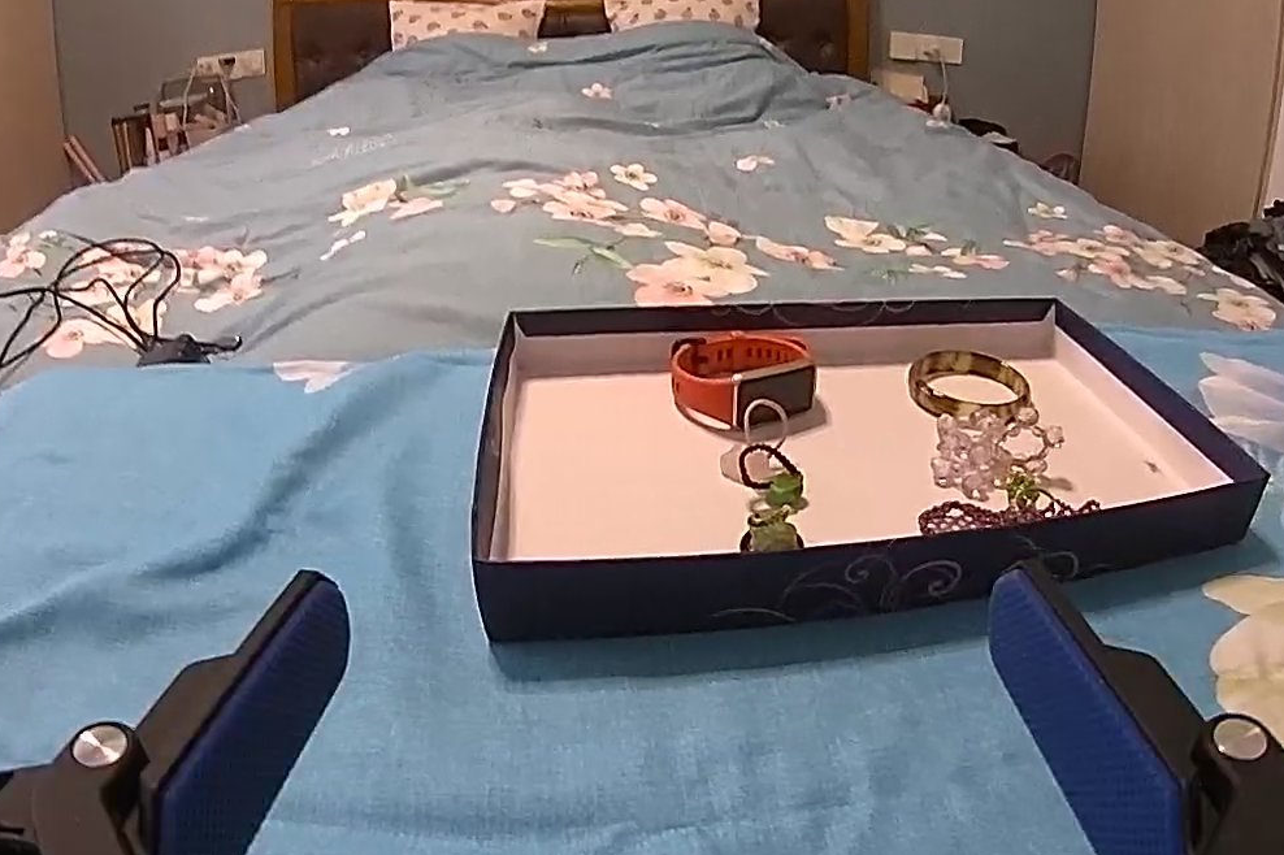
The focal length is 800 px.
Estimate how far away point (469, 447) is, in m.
0.329
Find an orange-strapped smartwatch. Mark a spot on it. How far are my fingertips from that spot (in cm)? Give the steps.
Where the fingertips would meet: pixel (665, 557), depth ≈ 13.1 cm
Orange-strapped smartwatch: pixel (770, 374), depth ≈ 34.0 cm
Ahead = object depth - fingertip depth = 34.0 - 13.1 = 20.9 cm
Right of the fingertips ≈ 4.4 cm
Down from the fingertips ≈ -2.3 cm
Distance = √(ahead² + right² + down²) = √(20.9² + 4.4² + (-2.3)²) = 21.5 cm
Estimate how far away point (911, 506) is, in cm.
29.5
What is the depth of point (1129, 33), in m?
2.140
